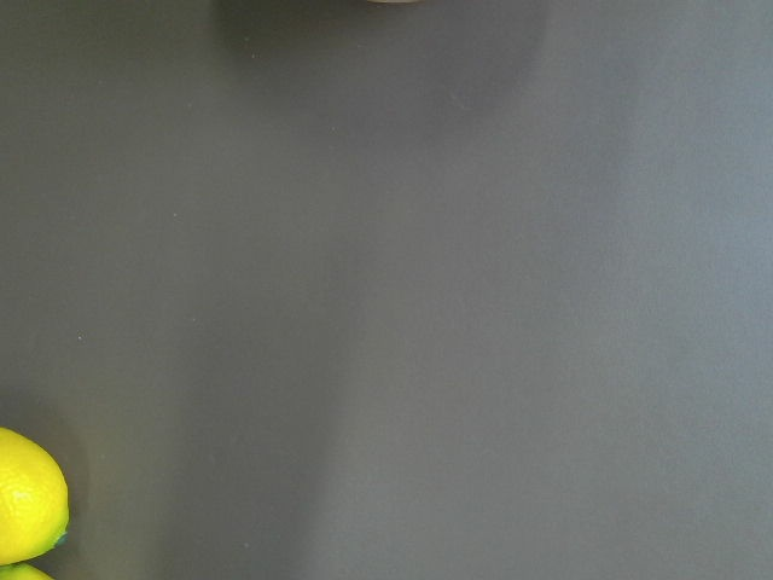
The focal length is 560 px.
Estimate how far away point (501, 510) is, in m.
0.332
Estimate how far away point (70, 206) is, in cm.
34.9
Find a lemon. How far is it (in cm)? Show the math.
Position in the image: (33, 488)
Edge pixels: (34, 444), (34, 556)
Apparent span = 556 - 444 = 112 px
Actual span ≈ 6.2 cm
Depth = focal length × actual span / apparent span = 560 × 6.2 / 112 = 31.0 cm
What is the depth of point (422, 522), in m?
0.334
